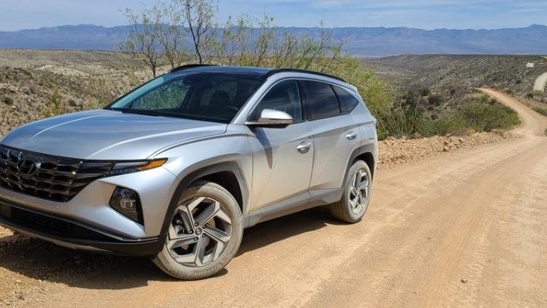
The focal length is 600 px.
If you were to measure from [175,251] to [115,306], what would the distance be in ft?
2.28

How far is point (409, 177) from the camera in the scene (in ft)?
35.3

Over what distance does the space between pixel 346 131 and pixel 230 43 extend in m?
15.9

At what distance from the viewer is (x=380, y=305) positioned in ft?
15.3

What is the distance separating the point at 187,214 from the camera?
4630mm

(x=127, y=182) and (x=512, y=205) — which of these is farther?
(x=512, y=205)

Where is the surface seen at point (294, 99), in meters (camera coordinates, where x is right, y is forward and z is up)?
(0.20, 5.98, 0.54)

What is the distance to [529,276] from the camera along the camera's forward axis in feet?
18.4

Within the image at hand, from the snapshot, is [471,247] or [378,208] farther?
[378,208]

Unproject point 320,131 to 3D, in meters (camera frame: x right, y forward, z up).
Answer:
(0.48, 6.12, 0.23)

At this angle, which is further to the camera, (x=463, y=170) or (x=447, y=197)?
(x=463, y=170)

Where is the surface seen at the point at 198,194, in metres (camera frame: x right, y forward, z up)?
(-0.58, 4.63, -0.32)

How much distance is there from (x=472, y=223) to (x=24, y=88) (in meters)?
42.7

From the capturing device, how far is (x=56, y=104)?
14.8 meters

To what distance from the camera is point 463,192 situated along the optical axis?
32.1 feet

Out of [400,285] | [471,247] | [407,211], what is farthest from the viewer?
[407,211]

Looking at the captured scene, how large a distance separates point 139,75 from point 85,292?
81.8 ft

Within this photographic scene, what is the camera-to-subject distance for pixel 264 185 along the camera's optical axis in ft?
17.5

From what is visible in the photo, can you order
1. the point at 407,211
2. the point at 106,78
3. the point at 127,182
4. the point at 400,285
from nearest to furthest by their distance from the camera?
1. the point at 127,182
2. the point at 400,285
3. the point at 407,211
4. the point at 106,78

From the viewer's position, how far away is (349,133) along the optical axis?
6.67m

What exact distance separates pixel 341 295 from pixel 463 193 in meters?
5.51

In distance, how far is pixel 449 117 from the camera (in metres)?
42.2

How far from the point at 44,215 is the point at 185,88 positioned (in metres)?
2.00
